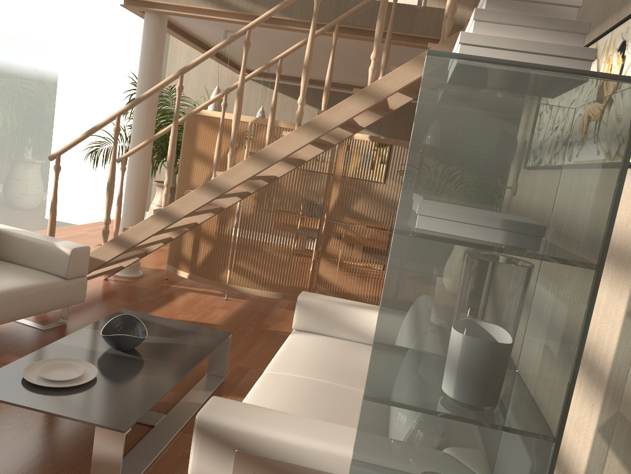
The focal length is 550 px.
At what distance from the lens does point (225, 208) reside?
466 centimetres

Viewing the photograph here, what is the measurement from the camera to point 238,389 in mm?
3172

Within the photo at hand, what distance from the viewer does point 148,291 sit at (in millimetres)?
4806

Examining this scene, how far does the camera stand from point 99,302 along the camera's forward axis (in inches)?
169

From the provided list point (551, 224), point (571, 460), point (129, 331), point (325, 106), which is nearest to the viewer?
point (551, 224)

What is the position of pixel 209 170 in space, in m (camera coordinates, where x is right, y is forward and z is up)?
(-0.95, 4.89, 0.59)

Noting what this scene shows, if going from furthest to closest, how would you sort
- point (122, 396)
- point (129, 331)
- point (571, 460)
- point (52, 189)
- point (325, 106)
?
point (52, 189), point (325, 106), point (129, 331), point (122, 396), point (571, 460)

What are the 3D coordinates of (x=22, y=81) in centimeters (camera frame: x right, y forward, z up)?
(-311, 579, 165)

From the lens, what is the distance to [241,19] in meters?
4.65

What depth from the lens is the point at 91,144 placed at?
6.93 meters

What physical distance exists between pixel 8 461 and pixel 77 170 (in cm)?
549

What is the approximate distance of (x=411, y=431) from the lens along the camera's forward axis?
1.02 metres

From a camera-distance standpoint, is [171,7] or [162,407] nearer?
[162,407]

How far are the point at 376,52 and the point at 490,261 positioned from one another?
2750mm

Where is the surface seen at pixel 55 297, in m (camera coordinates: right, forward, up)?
(-1.62, 3.40, -0.37)

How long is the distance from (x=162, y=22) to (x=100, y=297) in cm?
248

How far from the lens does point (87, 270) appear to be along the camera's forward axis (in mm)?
3630

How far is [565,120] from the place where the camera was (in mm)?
912

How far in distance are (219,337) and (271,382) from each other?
781 mm

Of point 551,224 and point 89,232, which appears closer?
point 551,224

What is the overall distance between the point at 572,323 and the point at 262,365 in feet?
9.31

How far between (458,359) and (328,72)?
375cm

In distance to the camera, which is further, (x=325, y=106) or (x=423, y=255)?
(x=325, y=106)
